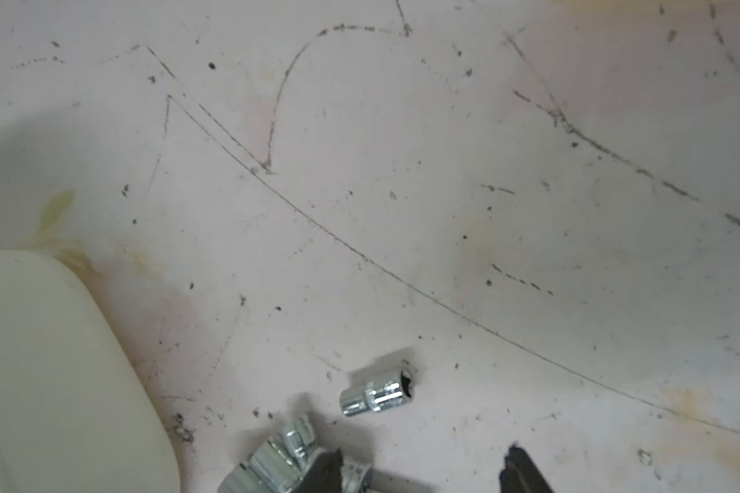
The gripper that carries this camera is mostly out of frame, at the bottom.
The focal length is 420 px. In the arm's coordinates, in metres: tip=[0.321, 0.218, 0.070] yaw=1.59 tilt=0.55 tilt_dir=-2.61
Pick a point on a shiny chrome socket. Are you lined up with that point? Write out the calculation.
Shiny chrome socket: pixel (386, 391)
Where the gripper would land: (463, 390)
Offset right in the image ≈ -0.027 m
Offset up in the image ≈ -0.001 m
Image right, in the arm's axes = (cos(yaw), sin(yaw)) = (cos(1.59), sin(1.59)) = (-0.019, 1.000)
Image up, in the arm's axes = (-sin(yaw), cos(yaw)) = (-1.000, -0.019)
Move = offset right × image right + offset up × image up = -0.027 × (-0.019, 1.000) + (-0.001) × (-1.000, -0.019) = (0.002, -0.027) m
New position = tip + move = (0.321, 0.218) + (0.002, -0.027) = (0.323, 0.191) m
Distance to move = √(0.002² + (-0.027)²) = 0.027 m
Lined up (within 0.02 m)? 0.027 ≥ 0.02, so no
